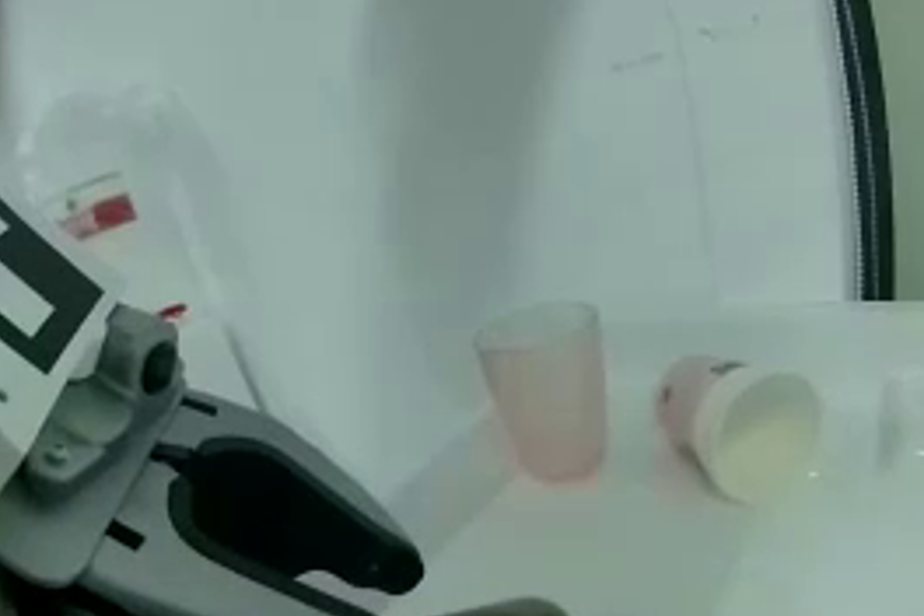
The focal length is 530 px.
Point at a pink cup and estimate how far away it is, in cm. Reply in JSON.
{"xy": [537, 355], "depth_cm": 28.8}
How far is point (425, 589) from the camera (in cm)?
27.9
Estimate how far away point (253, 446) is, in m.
0.186
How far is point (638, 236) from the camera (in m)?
0.415
